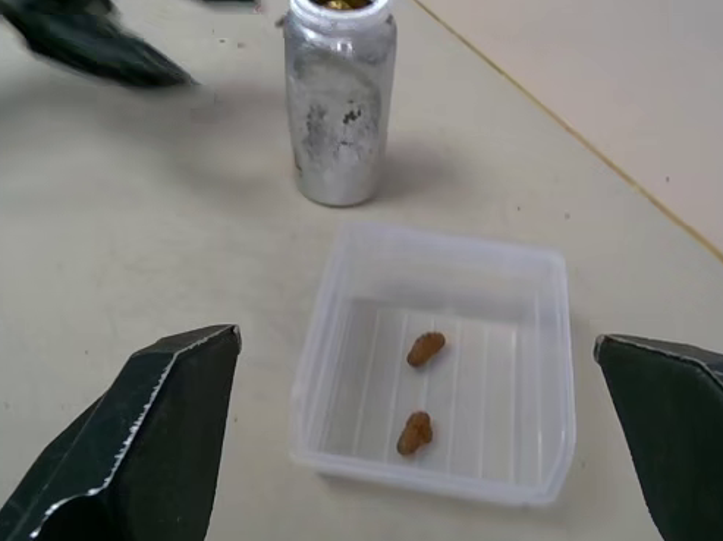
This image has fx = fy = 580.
### I'd like the distance from the camera to the surface at (361, 486). (Unit: inches) Round it.
9

### How far does the surface at (527, 421) sit from the surface at (214, 464), in inches? Round it.
7

### Which sits in front relative to the camera, the surface at (527, 421) or the surface at (214, 464)?
surface at (214, 464)

### How much distance separates the camera from the surface at (18, 417), in inches? Round it.
9

